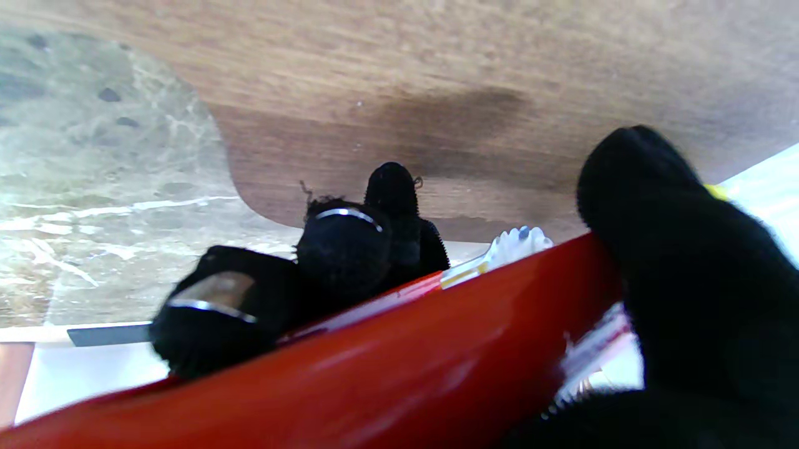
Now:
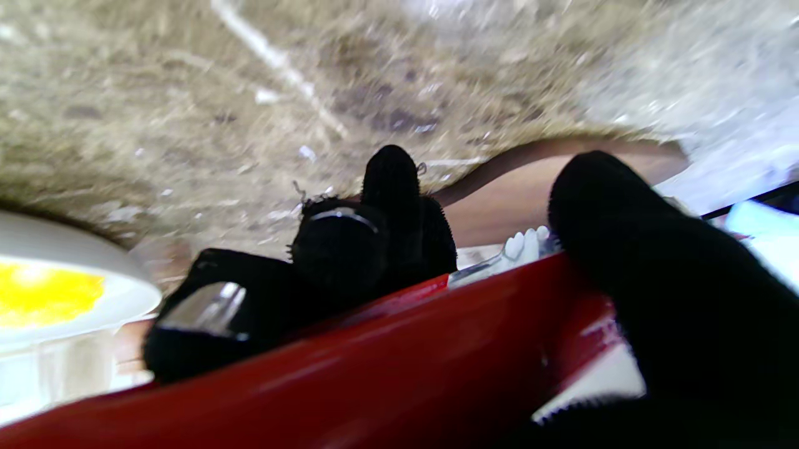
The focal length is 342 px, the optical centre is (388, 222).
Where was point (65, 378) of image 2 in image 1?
out of view
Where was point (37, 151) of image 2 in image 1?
out of view
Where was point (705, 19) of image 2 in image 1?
out of view
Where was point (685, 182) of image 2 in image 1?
out of view
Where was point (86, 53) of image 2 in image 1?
out of view
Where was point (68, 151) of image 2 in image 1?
out of view
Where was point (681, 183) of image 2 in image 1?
out of view
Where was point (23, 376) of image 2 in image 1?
out of view
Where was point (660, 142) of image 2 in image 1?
out of view
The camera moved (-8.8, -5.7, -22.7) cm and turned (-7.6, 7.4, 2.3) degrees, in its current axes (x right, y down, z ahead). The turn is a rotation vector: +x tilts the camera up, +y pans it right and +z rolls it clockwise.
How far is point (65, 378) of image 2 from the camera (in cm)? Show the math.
In image 1: out of view, so can't triangulate
Estimated depth: about 46.0 cm
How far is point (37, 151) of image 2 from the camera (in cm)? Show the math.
In image 1: out of view, so can't triangulate
Estimated depth: about 13.5 cm
